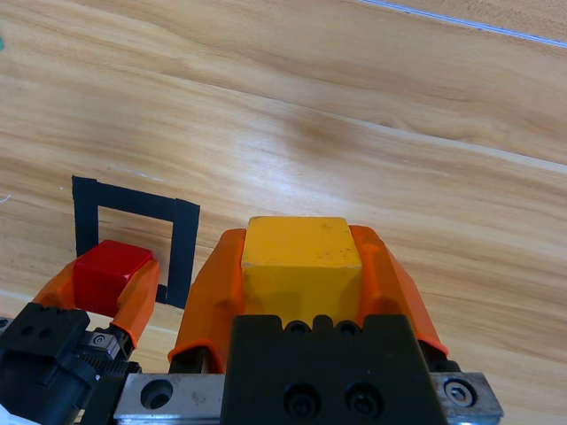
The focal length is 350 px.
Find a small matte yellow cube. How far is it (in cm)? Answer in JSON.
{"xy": [302, 266], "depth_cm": 11.5}
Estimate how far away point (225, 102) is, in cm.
23.3
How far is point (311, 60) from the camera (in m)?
0.22
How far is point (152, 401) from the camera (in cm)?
7.6
